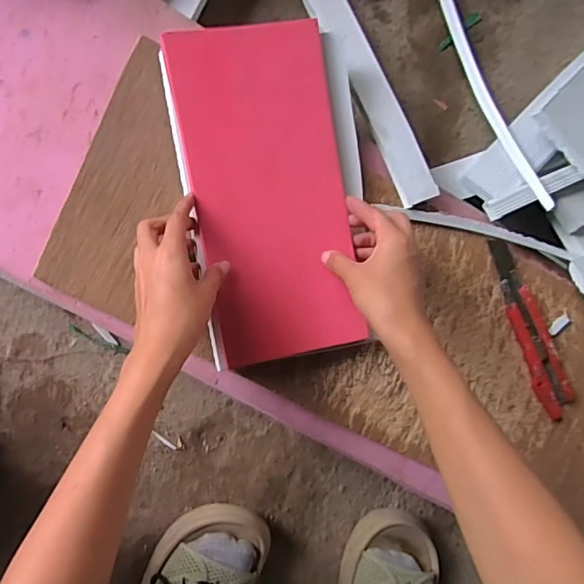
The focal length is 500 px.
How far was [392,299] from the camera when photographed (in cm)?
38.0

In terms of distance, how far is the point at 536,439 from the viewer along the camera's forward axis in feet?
1.722

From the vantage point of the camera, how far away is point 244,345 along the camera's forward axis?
428 millimetres

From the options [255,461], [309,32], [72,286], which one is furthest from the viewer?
[255,461]

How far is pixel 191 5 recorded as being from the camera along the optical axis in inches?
19.77

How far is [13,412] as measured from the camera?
1.508 feet

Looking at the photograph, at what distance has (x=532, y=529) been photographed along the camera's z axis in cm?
29.4

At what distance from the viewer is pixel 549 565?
285 millimetres

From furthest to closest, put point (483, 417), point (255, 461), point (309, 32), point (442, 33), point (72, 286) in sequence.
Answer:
point (442, 33), point (255, 461), point (309, 32), point (72, 286), point (483, 417)

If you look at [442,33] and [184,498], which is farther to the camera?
[442,33]

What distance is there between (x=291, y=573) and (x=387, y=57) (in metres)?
0.562

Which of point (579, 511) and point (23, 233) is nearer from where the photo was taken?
point (23, 233)

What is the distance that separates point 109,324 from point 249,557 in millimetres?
268

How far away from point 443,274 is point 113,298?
31.4cm

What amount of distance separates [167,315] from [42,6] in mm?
304

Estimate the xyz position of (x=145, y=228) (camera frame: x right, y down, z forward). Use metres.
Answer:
(-0.118, -0.048, 0.400)

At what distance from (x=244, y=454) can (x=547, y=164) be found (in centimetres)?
43.1

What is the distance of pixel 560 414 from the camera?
52.8 centimetres

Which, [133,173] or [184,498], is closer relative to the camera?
[133,173]

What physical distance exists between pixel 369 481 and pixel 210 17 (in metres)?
0.502

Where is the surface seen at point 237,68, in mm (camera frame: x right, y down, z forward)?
(-47, -174, 432)

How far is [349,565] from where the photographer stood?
52.0cm

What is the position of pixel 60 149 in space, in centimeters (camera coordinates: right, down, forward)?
(-20.3, -12.1, 43.9)
